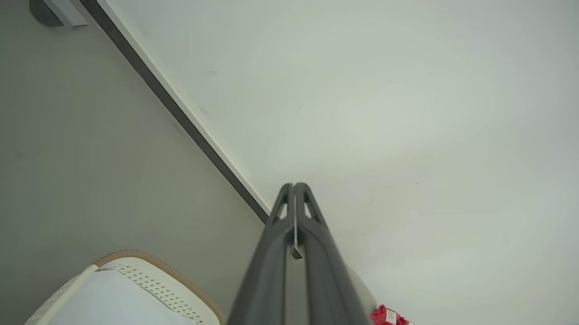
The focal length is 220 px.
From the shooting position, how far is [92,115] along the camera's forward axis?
489mm

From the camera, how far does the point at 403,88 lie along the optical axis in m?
0.572

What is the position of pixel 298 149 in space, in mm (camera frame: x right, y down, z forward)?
(30, -74, 715)

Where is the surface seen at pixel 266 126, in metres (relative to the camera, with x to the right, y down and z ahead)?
(-0.071, -0.143, 0.685)

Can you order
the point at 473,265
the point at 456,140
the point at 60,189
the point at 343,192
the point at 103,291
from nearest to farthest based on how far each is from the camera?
the point at 103,291 → the point at 60,189 → the point at 456,140 → the point at 343,192 → the point at 473,265

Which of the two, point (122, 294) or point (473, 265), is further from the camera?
point (473, 265)

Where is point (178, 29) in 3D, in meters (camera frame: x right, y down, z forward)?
(-0.288, -0.374, 0.560)

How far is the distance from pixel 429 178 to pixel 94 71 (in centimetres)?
99.7

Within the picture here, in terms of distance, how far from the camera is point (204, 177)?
0.732 m

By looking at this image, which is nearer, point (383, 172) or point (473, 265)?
point (383, 172)

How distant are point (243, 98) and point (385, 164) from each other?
487mm

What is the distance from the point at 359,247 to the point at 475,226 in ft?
1.425

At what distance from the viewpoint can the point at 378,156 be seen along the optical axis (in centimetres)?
69.2

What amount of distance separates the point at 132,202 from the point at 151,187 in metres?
0.067

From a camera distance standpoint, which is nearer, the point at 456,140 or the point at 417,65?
the point at 417,65

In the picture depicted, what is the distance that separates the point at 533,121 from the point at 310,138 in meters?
0.615

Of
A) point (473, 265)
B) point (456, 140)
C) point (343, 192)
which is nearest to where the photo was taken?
point (456, 140)

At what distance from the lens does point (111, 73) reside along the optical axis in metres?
0.559

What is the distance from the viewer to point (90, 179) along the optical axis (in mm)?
444

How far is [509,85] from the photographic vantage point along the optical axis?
1.749 feet

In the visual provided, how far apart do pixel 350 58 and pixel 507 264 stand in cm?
107.7

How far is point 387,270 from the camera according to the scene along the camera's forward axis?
3.305 ft

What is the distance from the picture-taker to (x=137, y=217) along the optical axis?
0.504m
